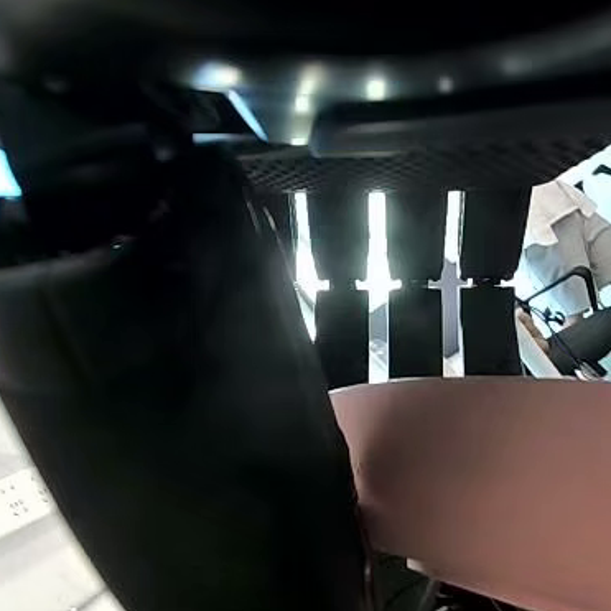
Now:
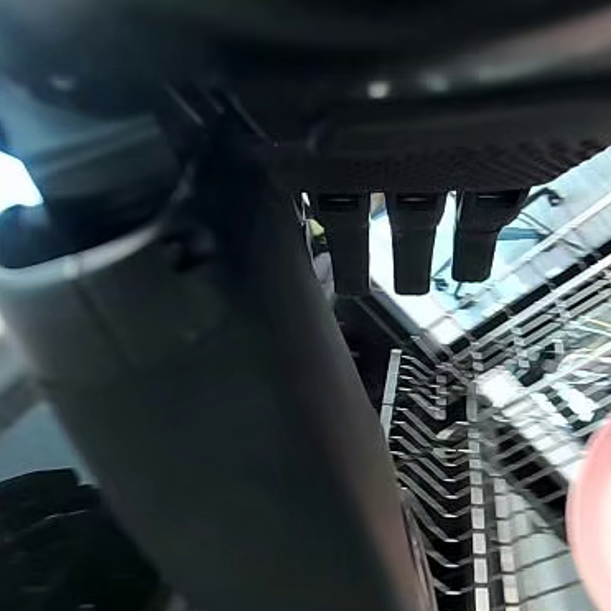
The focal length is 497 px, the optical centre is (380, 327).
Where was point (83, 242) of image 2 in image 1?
on the gripper
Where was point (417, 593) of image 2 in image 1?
on the gripper
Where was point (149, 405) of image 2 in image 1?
on the gripper
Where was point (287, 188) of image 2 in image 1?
on the gripper
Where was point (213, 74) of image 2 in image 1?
on the gripper
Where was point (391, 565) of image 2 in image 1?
on the gripper
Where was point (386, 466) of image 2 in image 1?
on the gripper
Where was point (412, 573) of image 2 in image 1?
on the gripper
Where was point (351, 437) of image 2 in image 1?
on the gripper
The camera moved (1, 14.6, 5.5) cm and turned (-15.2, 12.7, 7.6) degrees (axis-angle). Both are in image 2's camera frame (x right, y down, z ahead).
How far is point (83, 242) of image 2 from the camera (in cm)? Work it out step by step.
Match in image 1: it moves with the camera, so can't triangulate
Estimated depth ≈ 4.9 cm
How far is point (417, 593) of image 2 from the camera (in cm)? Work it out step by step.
Match in image 1: it moves with the camera, so can't triangulate
Estimated depth ≈ 7.9 cm
